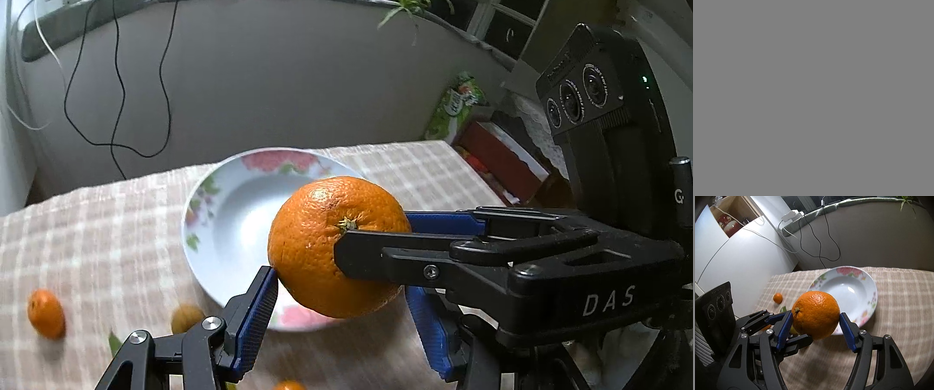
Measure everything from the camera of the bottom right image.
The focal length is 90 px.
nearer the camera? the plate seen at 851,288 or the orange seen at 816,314 orange
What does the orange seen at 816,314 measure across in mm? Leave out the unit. 65
